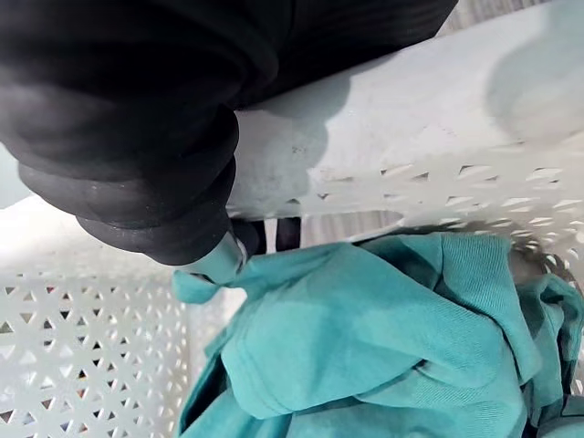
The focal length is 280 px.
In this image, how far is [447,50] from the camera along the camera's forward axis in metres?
0.065

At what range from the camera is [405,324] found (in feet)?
0.362

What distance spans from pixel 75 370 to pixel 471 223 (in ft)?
0.820

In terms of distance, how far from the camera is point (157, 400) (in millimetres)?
222

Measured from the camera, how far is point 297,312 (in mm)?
122

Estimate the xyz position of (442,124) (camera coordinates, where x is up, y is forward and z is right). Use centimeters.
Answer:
(2.7, 7.1, 4.1)

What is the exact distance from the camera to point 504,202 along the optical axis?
4.36 inches

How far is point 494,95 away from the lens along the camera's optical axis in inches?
2.60

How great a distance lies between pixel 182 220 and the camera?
0.212 feet

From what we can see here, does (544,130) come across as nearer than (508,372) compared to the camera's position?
Yes

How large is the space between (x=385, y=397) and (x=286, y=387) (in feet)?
0.140

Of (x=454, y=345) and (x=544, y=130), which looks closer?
(x=544, y=130)

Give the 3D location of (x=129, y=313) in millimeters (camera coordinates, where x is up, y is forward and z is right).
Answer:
(-65, 213, -120)

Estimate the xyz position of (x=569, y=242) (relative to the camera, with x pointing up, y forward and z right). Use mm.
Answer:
(-7, 161, 171)

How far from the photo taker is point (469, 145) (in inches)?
2.90

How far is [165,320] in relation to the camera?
0.786 ft

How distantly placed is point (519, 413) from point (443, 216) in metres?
0.088

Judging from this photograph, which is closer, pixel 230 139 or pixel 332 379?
pixel 230 139

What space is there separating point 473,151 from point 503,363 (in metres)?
0.091

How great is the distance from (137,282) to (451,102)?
0.766 feet

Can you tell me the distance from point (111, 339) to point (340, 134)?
216mm
